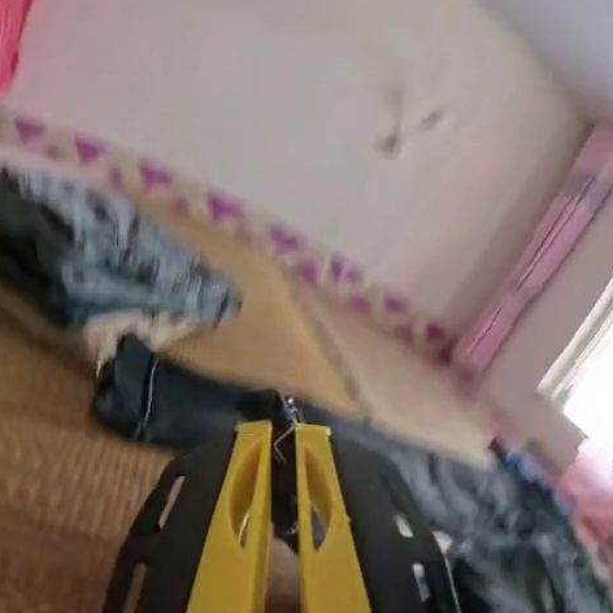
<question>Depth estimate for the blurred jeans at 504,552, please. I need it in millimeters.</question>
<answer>728</answer>
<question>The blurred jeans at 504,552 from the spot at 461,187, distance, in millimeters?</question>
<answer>3390</answer>
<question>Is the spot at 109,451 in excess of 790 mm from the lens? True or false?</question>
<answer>False.</answer>
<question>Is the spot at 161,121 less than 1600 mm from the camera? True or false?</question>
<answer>False.</answer>
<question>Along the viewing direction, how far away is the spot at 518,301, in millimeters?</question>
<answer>3437</answer>
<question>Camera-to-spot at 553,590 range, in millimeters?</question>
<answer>681</answer>
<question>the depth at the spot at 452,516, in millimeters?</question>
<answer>764</answer>
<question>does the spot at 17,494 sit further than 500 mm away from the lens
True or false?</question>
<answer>False.</answer>
